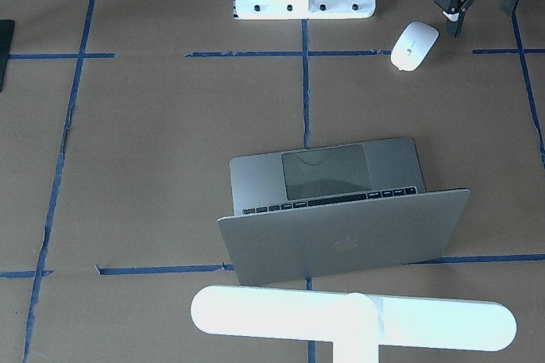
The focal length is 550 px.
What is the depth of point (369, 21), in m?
1.03
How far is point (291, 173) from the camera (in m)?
0.89
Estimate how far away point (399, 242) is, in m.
0.75
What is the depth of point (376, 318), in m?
0.47
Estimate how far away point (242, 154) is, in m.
0.91
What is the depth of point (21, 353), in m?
0.76
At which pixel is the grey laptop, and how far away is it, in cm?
(311, 214), 65.2 cm
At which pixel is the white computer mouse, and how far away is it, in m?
(414, 44), 0.986 m
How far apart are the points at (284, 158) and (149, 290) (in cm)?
28.9
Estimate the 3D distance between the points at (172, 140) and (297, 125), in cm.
21.0
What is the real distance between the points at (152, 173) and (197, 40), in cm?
27.9
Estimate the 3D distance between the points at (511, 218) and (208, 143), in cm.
51.2
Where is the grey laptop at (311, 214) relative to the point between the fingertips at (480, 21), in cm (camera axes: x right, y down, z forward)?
-21.3, 24.5, -5.0
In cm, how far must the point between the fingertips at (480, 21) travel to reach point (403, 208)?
26.1
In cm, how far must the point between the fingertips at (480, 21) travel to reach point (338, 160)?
31.5
